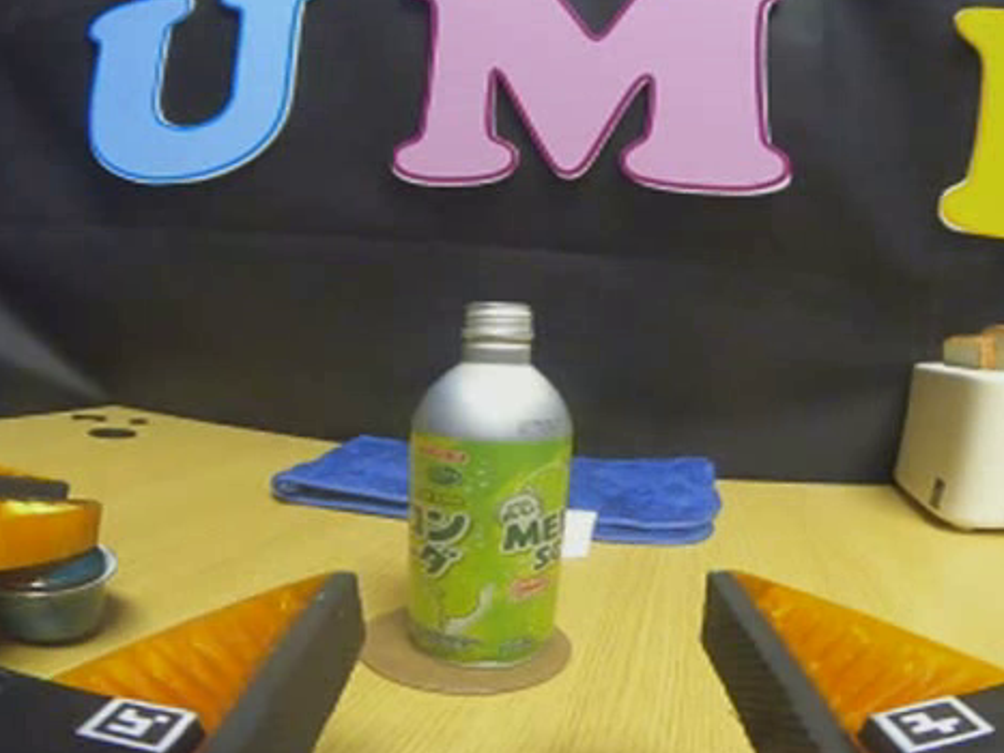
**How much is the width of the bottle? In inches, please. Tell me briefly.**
Close to 2.5 inches.

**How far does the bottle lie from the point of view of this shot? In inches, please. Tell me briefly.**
Roughly 9.9 inches from the viewpoint.

